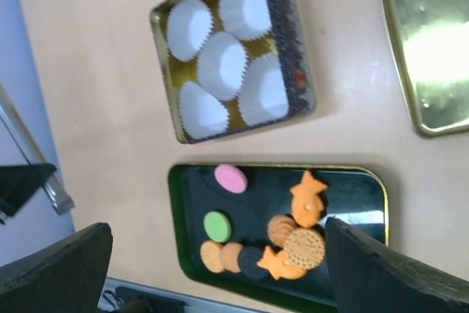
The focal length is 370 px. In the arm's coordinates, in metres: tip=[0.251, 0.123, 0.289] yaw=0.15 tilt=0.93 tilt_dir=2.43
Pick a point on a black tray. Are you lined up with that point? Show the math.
Black tray: pixel (355, 197)
Spot straight below the gripper: (412, 152)
Error right in the image ≈ -0.051 m
Error up in the image ≈ -0.052 m
Image right, in the arm's axes = (cos(yaw), sin(yaw)) = (cos(0.15), sin(0.15)) = (0.989, 0.149)
Image up, in the arm's axes = (-sin(yaw), cos(yaw)) = (-0.149, 0.989)
Move = error right × image right + error up × image up = -0.051 × (0.989, 0.149) + (-0.052) × (-0.149, 0.989) = (-0.043, -0.059) m
Goal = tip + move = (0.251, 0.123) + (-0.043, -0.059) = (0.208, 0.064) m
Distance to move = √((-0.043)² + (-0.059)²) = 0.073 m
Lined up (within 0.02 m)? 0.073 ≥ 0.02, so no
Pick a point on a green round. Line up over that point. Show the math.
Green round: pixel (216, 224)
Spot straight below the gripper: (412, 152)
Error right in the image ≈ -0.242 m
Error up in the image ≈ -0.120 m
Image right, in the arm's axes = (cos(yaw), sin(yaw)) = (cos(0.15), sin(0.15)) = (0.989, 0.149)
Image up, in the arm's axes = (-sin(yaw), cos(yaw)) = (-0.149, 0.989)
Move = error right × image right + error up × image up = -0.242 × (0.989, 0.149) + (-0.120) × (-0.149, 0.989) = (-0.221, -0.155) m
Goal = tip + move = (0.251, 0.123) + (-0.221, -0.155) = (0.030, -0.032) m
Distance to move = √((-0.221)² + (-0.155)²) = 0.270 m
Lined up already (within 0.02 m)? 0.270 ≥ 0.02, so no
